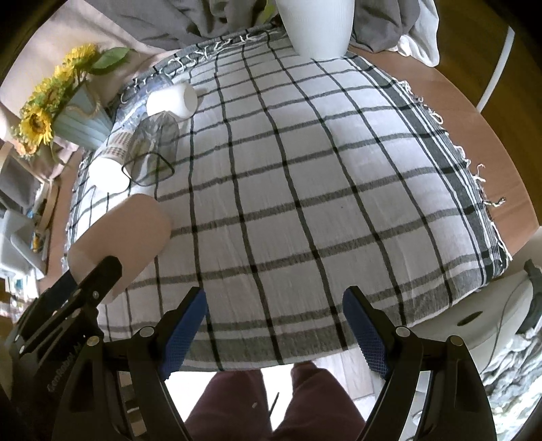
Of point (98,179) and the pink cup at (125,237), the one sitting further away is point (98,179).
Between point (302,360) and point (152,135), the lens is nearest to point (302,360).
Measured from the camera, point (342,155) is 0.216 meters away.
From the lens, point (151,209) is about 0.189 meters away.
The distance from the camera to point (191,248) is 0.216 meters.
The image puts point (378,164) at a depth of 0.204 meters.
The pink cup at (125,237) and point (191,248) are 0.077 meters apart.
